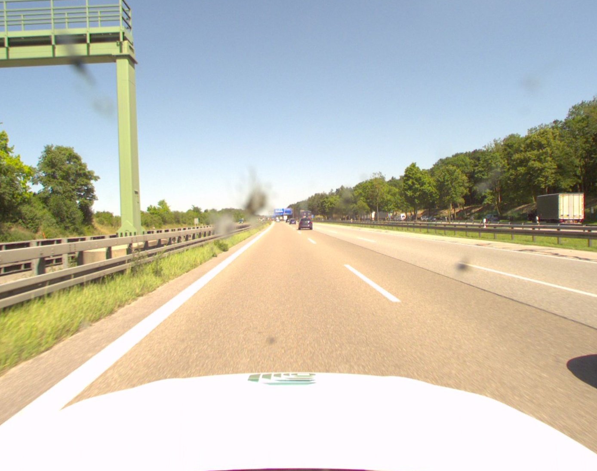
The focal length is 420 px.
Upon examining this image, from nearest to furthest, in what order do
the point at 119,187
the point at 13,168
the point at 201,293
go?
the point at 201,293
the point at 119,187
the point at 13,168

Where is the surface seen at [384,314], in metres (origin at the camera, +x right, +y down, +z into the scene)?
(1.29, 1.17, 6.48)

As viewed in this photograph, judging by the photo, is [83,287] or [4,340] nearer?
[4,340]

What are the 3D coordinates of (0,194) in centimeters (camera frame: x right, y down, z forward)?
(-2909, -394, 3904)

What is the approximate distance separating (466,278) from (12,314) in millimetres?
8919

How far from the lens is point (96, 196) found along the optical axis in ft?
188

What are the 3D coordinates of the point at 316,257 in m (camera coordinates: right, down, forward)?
(0.65, 0.79, 15.71)

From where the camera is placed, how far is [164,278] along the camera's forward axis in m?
10.2

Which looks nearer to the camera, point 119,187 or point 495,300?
point 495,300

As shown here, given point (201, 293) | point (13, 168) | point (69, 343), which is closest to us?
point (69, 343)

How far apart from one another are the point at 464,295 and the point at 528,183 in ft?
243

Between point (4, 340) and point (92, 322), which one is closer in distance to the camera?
point (4, 340)

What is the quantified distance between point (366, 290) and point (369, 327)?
2.80 m

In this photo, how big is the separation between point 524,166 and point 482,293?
70370mm

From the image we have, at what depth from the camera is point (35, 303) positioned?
5.72m

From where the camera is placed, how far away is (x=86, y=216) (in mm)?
60456

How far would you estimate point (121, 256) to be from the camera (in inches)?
362

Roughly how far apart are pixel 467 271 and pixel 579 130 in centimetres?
7727

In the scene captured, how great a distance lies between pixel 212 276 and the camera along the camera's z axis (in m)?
10.8

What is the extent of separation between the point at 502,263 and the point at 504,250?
16.3 feet

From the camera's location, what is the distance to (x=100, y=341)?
509cm

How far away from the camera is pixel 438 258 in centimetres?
1475

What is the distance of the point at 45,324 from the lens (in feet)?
16.8
